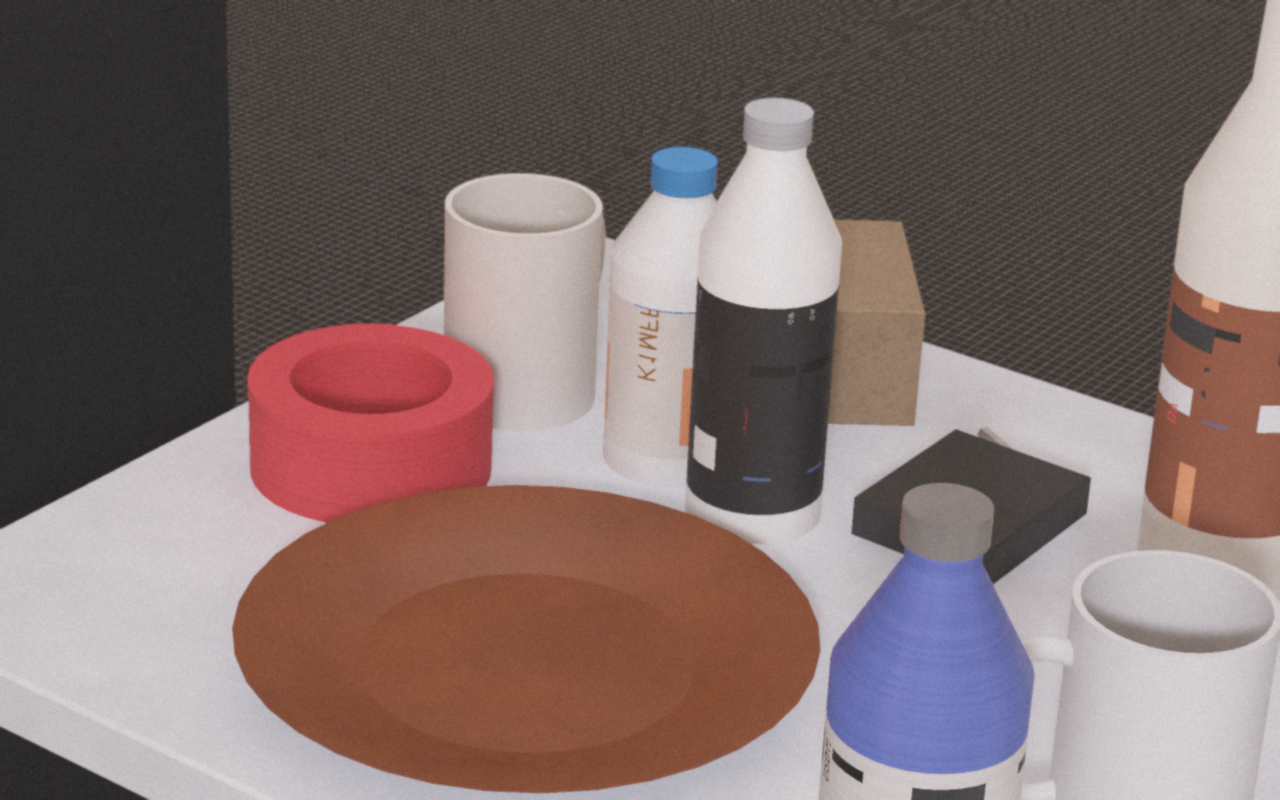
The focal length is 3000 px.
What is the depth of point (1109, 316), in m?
3.142
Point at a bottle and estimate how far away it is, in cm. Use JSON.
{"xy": [656, 322], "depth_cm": 138.2}
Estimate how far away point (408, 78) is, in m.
3.672
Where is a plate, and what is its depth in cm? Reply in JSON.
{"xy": [526, 639], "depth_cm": 128.6}
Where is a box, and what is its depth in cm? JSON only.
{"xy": [995, 471], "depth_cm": 140.3}
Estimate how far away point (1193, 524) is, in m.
1.321
